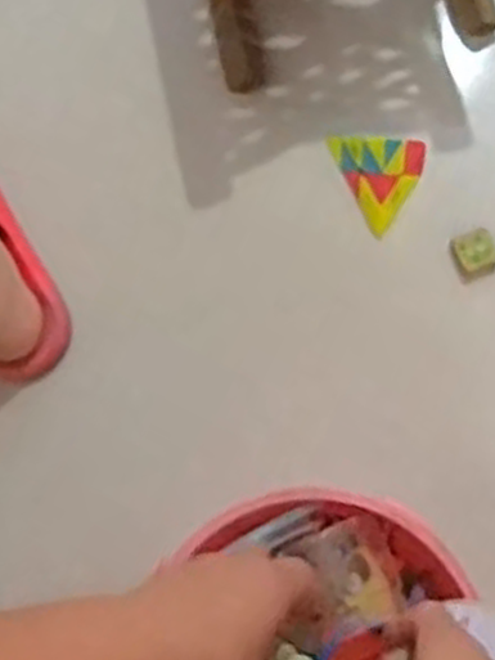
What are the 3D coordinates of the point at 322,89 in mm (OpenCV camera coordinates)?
(64, -208, 845)

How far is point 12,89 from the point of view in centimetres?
87.0

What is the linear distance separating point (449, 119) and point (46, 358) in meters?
0.385

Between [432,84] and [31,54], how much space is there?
1.151ft

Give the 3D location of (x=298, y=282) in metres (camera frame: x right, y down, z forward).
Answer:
(0.042, -0.040, 0.818)

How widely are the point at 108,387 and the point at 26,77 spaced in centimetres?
27.9

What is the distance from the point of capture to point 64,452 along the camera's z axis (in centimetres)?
82.4

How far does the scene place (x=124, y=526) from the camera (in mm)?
814

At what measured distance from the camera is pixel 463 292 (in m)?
0.803

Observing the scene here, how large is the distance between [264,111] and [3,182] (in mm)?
226

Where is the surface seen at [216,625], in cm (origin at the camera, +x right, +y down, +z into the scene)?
(-1.3, 13.7, 49.7)

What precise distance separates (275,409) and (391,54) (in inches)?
12.60

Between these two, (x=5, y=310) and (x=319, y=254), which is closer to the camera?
(x=5, y=310)

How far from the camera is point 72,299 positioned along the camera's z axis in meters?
0.828

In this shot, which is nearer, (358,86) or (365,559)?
(365,559)

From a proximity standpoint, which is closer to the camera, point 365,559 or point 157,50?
point 365,559

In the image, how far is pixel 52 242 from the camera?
0.835 meters

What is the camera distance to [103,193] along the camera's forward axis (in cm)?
84.4

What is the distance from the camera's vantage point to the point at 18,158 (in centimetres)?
85.9

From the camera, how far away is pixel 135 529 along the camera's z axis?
0.811 meters

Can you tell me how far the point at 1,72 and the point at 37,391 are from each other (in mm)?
277
